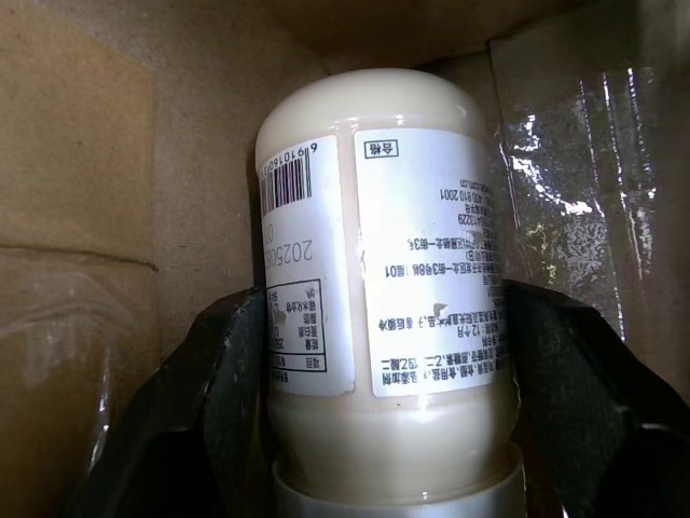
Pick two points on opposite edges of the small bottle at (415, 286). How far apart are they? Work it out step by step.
Real size ≈ 5.0 cm
Edge pixels: (267, 294), (501, 282)
Size in pixels = √((501 − 267)² + (294 − 282)²) = 234 px
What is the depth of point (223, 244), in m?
0.10
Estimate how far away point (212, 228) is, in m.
0.10
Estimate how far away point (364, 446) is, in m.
0.08
